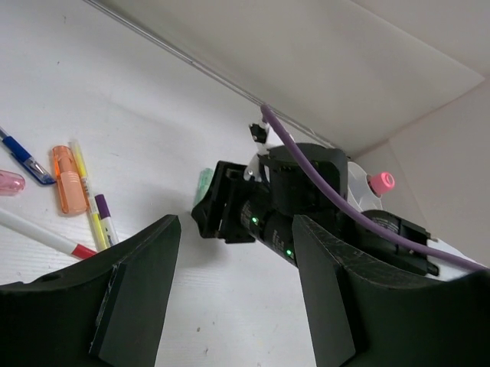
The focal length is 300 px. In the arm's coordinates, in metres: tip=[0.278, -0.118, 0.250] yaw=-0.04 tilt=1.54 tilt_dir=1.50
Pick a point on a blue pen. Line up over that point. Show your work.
Blue pen: pixel (21, 154)
Where the gripper would land: (83, 314)
Gap right in the picture ≈ -0.110 m
Gap up in the picture ≈ 0.142 m
Picture right, in the arm's axes = (cos(yaw), sin(yaw)) = (cos(-0.04), sin(-0.04)) = (0.999, -0.040)
Picture up, in the arm's axes = (-sin(yaw), cos(yaw)) = (0.040, 0.999)
Move = gap right * picture right + gap up * picture up = -0.110 * (0.999, -0.040) + 0.142 * (0.040, 0.999) = (-0.104, 0.146) m
Goal = tip + move = (0.278, -0.118) + (-0.104, 0.146) = (0.174, 0.028) m
Length of the move = sqrt((-0.104)^2 + 0.146^2) = 0.179 m
Lined up before moving (within 0.02 m)? 0.179 >= 0.02, so no
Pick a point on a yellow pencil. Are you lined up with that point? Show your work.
Yellow pencil: pixel (94, 217)
Where the gripper would land: (83, 314)
Gap right in the picture ≈ -0.020 m, after correcting for the viewing angle (in raw pixels, the point is right of the landing spot)
Gap up in the picture ≈ 0.100 m
Picture right, in the arm's axes = (cos(yaw), sin(yaw)) = (cos(-0.04), sin(-0.04)) = (0.999, -0.040)
Picture up, in the arm's axes = (-sin(yaw), cos(yaw)) = (0.040, 0.999)
Move = gap right * picture right + gap up * picture up = -0.020 * (0.999, -0.040) + 0.100 * (0.040, 0.999) = (-0.016, 0.101) m
Goal = tip + move = (0.278, -0.118) + (-0.016, 0.101) = (0.262, -0.017) m
Length of the move = sqrt((-0.016)^2 + 0.101^2) = 0.102 m
Lined up (within 0.02 m)? 0.102 >= 0.02, so no
